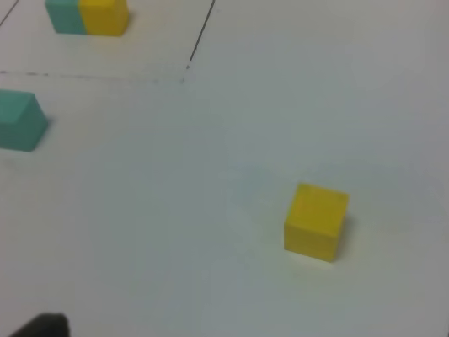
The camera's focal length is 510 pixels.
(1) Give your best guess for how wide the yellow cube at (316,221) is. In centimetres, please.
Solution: 4.1 centimetres
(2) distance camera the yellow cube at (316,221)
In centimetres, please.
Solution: 37.2 centimetres
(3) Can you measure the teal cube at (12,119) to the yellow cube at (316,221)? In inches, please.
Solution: 11.1 inches
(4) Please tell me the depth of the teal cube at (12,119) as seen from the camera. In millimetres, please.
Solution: 455 millimetres
